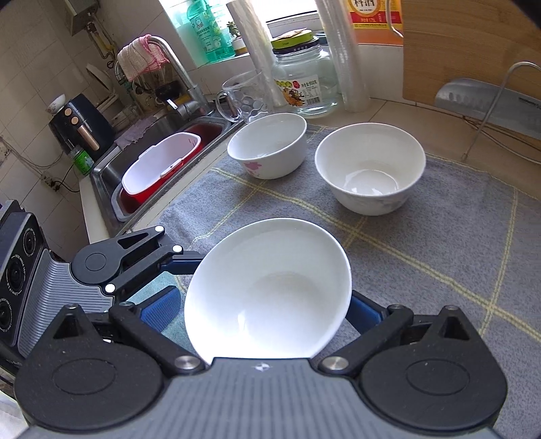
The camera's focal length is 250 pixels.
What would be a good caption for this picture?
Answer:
A robot gripper reaches over white bowls on a checked cloth beside a kitchen sink.
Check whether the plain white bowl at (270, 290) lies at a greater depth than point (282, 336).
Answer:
yes
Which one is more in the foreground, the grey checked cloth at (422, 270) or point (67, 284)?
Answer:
point (67, 284)
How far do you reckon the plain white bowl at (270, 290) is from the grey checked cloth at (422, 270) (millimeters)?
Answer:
134
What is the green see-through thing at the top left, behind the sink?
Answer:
A green bottle
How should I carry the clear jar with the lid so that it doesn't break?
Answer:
Upright, gripped firmly around its body
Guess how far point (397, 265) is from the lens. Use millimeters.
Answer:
196
